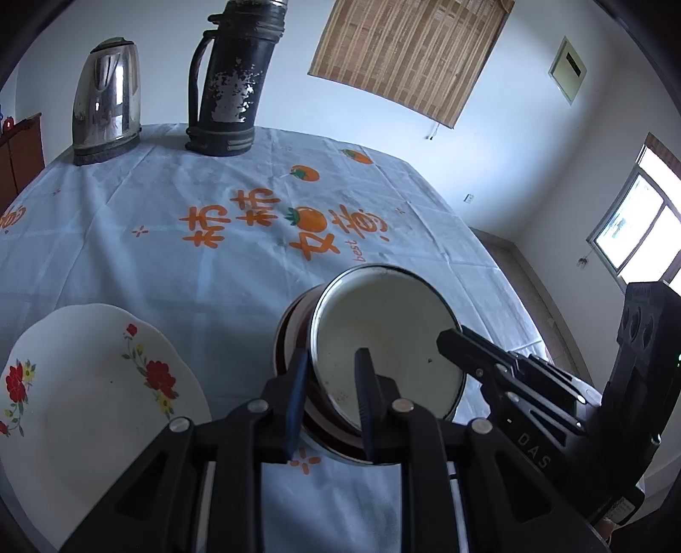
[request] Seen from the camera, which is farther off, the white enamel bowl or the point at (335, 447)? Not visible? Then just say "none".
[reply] The white enamel bowl
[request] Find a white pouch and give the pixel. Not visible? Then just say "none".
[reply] none
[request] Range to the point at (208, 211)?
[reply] 11.1 inches
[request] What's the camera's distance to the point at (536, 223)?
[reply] 97.4 inches
